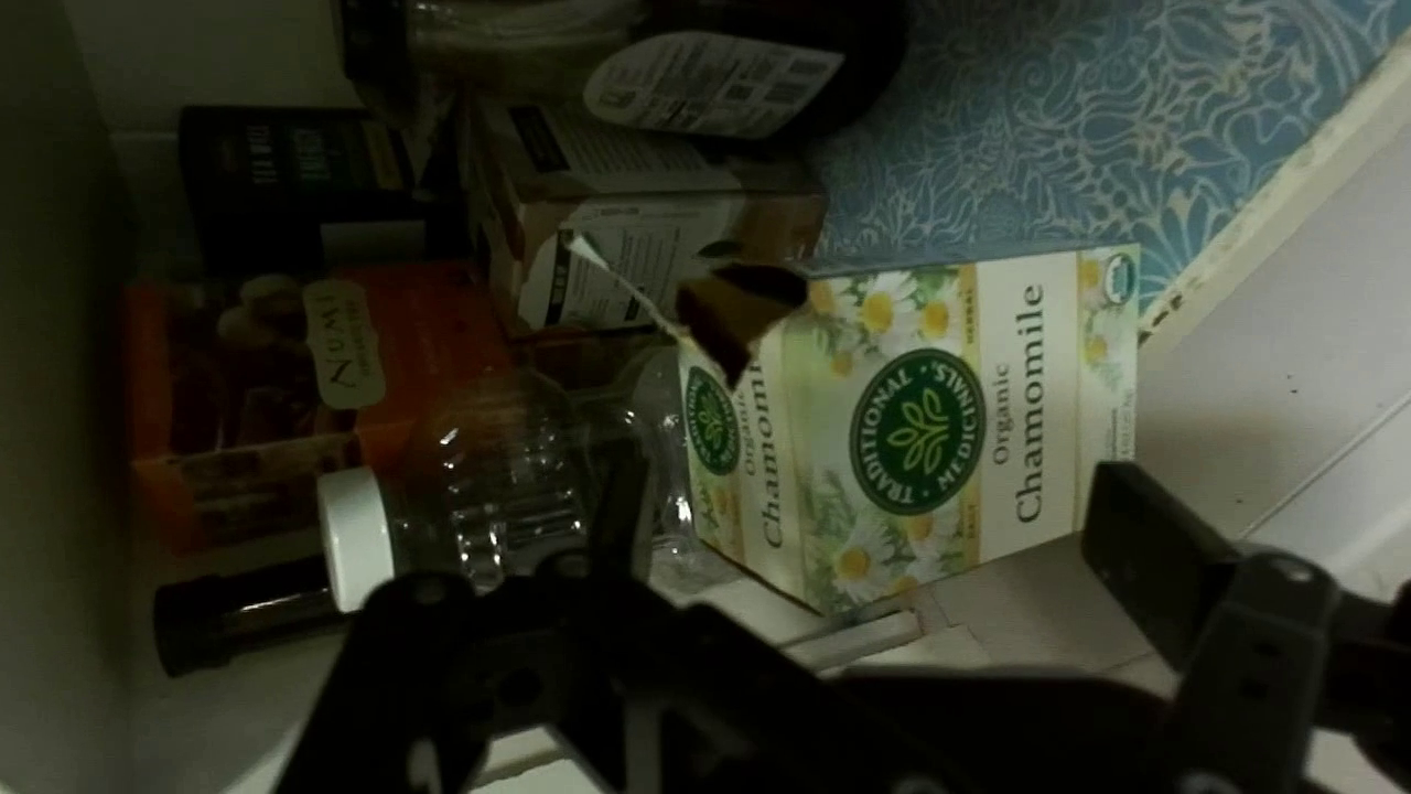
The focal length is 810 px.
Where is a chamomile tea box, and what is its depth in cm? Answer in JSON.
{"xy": [959, 409], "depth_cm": 19.7}
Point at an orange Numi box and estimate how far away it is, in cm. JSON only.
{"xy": [321, 376], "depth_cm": 30.0}
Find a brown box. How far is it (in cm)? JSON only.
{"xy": [650, 233], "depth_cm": 31.1}
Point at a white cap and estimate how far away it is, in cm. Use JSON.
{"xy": [358, 540], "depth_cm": 21.8}
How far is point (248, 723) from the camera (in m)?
0.283
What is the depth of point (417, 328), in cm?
32.4
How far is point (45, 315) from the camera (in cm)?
26.6
